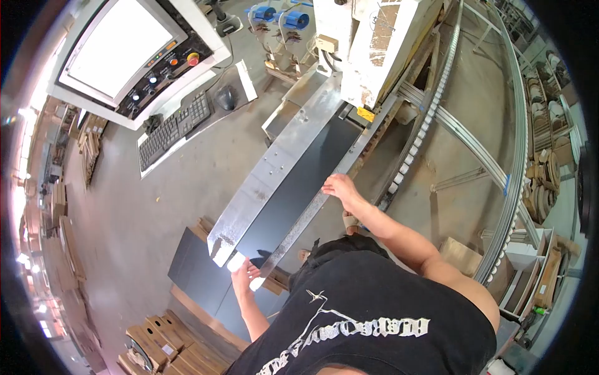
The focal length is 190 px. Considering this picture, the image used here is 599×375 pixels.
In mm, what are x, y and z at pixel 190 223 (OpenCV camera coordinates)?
(-1096, 324, 1657)

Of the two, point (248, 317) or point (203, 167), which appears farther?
point (203, 167)

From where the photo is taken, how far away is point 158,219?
68.76 inches

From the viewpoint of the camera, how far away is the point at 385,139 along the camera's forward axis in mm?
1575

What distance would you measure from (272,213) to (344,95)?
43.8 cm

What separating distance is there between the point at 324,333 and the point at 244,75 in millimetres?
737

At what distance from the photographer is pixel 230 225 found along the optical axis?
0.618 meters

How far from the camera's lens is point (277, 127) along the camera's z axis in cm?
100.6

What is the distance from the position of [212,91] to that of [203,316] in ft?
5.864

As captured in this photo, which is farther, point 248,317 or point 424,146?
point 424,146

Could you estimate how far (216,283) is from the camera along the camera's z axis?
1.235 meters

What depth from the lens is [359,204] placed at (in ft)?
1.476

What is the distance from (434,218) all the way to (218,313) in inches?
78.37

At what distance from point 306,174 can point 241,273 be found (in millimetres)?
365

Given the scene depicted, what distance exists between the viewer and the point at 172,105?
0.615 m

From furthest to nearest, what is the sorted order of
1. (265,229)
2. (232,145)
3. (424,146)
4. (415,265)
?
(232,145)
(424,146)
(265,229)
(415,265)

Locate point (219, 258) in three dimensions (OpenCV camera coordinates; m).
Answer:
(-0.290, 0.243, 0.611)

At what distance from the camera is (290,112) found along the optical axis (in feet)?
3.284

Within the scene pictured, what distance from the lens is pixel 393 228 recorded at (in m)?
0.414

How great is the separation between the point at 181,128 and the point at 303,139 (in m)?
0.456

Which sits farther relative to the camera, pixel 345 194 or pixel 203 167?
pixel 203 167

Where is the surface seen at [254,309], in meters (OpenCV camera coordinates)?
(-0.125, 0.315, 0.429)

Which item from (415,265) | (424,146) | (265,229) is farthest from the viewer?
(424,146)
